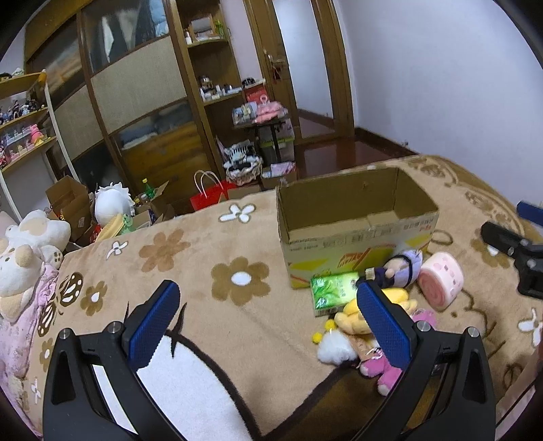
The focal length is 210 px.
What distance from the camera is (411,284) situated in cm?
27.0

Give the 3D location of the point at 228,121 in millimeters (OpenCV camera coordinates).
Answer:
(-311, -760, 1449)

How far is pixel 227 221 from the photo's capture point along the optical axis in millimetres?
516

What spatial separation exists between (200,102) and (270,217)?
107.4 centimetres

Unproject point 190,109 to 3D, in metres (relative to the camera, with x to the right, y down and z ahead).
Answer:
(-0.520, -0.742, 1.177)

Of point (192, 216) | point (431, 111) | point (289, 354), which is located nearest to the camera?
point (289, 354)

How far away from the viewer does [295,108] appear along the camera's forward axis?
183.0 cm

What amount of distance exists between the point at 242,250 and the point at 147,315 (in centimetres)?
35.5

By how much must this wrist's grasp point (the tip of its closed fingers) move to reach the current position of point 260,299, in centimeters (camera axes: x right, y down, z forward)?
(-1.4, 9.1, 19.2)

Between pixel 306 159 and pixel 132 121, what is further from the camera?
pixel 306 159

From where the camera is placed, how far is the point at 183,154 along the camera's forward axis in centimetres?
136.9

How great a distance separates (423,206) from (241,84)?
1.541 meters

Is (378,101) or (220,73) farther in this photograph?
(378,101)

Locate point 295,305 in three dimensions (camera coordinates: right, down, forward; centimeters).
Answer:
(4.1, 12.8, 30.2)

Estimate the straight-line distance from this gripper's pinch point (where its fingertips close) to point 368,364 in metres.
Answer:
0.179

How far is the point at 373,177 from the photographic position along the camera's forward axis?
35.0 centimetres

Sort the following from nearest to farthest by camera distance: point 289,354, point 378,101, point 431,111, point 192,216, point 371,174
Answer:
point 289,354 < point 371,174 < point 192,216 < point 431,111 < point 378,101

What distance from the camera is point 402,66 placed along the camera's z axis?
1039 mm

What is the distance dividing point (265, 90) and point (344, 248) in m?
1.750

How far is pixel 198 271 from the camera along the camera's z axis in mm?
399

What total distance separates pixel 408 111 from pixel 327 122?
94.6 cm

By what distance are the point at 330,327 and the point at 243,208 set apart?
1.272 feet

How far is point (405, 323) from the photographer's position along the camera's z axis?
64 millimetres

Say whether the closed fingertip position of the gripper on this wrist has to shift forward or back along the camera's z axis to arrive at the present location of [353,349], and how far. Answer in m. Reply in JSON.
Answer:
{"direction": "forward", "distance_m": 0.063}

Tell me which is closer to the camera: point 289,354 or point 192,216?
point 289,354

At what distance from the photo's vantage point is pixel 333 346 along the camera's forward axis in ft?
0.676

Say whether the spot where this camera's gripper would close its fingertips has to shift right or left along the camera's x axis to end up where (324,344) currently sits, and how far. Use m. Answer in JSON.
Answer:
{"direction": "right", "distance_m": 0.068}
